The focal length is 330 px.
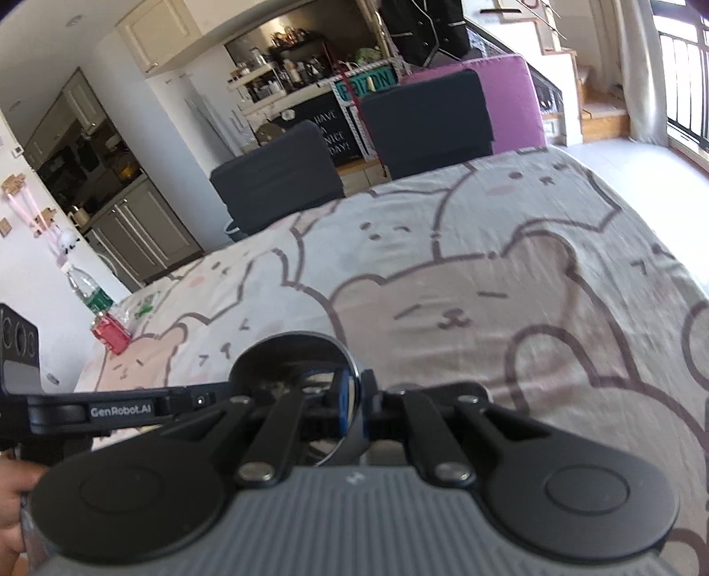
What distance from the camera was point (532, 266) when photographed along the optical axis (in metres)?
0.359

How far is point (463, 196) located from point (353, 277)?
0.229 meters

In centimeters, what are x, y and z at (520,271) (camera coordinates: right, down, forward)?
(20.1, -3.6, 36.2)

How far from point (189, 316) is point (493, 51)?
2099 millimetres

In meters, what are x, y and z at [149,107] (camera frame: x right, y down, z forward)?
(-1.370, -1.300, 1.614)

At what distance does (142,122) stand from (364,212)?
2143mm

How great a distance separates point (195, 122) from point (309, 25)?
42.95 inches

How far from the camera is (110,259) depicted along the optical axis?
2.525m

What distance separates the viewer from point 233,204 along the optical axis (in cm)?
102.6

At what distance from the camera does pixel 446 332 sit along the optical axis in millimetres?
350

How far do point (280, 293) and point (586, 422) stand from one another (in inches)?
17.81

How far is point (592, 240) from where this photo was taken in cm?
34.1

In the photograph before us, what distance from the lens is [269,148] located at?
3.009ft

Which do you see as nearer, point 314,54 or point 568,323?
point 568,323

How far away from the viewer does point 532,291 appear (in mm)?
337

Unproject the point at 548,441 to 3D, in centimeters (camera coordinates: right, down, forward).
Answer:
(4.4, 3.2, 6.0)

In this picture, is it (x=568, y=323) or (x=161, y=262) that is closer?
(x=568, y=323)

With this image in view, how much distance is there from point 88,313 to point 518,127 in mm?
2393

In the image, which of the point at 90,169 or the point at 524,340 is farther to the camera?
the point at 90,169

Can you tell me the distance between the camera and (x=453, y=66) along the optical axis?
1.412 metres

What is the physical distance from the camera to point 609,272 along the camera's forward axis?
0.987ft

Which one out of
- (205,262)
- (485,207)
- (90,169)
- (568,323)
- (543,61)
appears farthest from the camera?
(90,169)

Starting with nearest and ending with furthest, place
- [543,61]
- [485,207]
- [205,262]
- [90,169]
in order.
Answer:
[485,207] < [205,262] < [543,61] < [90,169]
